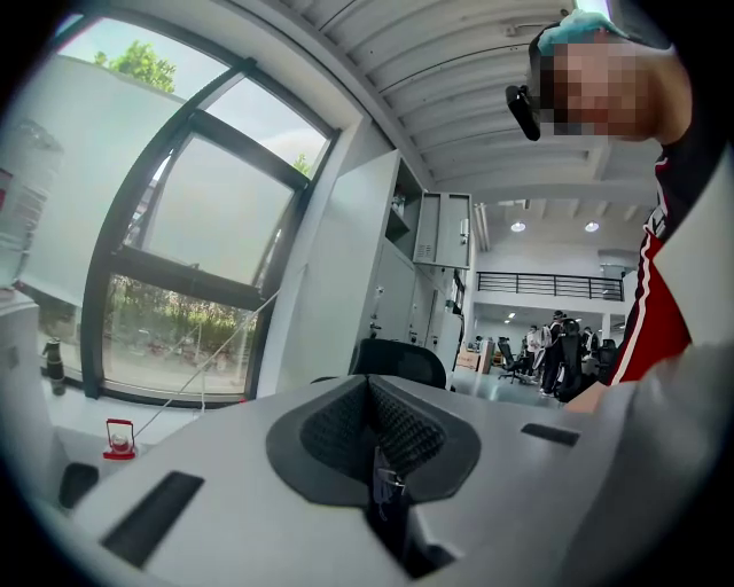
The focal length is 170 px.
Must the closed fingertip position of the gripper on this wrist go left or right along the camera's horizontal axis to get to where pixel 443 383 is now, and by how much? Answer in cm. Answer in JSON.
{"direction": "right", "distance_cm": 25.0}

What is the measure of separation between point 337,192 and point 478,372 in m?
5.21

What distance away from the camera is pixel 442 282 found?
45.67 inches

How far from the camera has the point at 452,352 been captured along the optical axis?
146.8 centimetres

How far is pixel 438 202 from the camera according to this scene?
0.83 metres

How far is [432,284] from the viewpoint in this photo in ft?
3.32

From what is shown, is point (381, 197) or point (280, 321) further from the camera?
point (280, 321)

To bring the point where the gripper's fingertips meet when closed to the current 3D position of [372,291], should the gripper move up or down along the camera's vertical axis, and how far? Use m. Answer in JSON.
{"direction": "up", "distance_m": 0.053}

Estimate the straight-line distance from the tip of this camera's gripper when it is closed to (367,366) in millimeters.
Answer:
363

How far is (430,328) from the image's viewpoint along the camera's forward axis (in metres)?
1.02

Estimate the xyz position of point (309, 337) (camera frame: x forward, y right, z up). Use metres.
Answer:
(0.667, -0.235, -0.186)

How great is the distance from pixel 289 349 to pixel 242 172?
1107mm

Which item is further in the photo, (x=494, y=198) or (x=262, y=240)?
(x=494, y=198)

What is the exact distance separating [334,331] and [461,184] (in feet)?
7.33

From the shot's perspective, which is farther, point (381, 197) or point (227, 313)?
point (227, 313)

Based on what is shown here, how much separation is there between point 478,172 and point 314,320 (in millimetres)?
2333

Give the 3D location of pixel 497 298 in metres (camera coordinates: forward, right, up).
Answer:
(5.198, 4.469, -0.243)

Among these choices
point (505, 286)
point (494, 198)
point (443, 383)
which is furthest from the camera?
point (505, 286)

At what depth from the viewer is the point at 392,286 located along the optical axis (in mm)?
658

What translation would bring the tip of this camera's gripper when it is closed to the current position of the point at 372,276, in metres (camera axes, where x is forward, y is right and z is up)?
(0.450, 0.007, 0.102)

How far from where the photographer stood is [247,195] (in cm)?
88.9

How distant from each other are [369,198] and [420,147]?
1585 millimetres

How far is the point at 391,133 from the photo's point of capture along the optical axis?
127.4 centimetres

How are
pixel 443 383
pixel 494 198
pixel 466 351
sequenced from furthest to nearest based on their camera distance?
pixel 466 351, pixel 494 198, pixel 443 383

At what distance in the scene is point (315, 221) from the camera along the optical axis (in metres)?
0.91

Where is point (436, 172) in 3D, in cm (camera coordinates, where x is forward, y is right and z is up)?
(181.4, 84.5, 146.9)

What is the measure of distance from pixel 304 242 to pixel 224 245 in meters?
0.51
